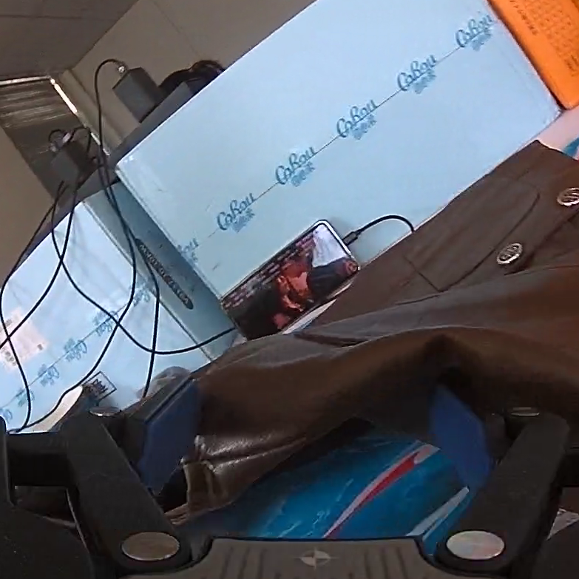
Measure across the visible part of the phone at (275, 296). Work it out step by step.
True span ≈ 15.8 cm
Endpoints: (236, 326), (345, 244)
Apparent span = √((345 - 236)² + (326 - 244)²) = 136 px
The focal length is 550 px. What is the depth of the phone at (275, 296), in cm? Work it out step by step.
Depth = focal length × true span / apparent span = 550 × 15.8 / 136 = 63.9 cm
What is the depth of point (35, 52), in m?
3.474
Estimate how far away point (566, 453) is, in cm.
7.6
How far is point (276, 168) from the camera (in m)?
0.610
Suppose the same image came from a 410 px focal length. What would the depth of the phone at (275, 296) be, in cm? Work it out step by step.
Depth = focal length × true span / apparent span = 410 × 15.8 / 136 = 47.6 cm
